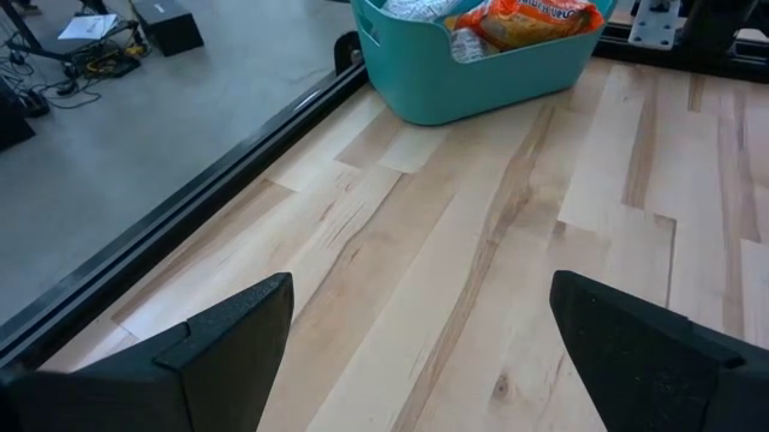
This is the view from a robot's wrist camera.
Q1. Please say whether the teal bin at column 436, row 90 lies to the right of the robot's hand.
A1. yes

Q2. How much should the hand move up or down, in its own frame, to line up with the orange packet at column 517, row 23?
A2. 10.7 cm up

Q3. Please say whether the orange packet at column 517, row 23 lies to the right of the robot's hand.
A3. yes

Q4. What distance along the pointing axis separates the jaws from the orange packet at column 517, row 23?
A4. 32.5 cm

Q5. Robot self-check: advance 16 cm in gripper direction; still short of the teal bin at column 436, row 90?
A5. yes

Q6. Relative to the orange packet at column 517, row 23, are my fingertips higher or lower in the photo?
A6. lower

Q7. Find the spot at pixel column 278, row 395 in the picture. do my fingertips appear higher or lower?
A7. higher

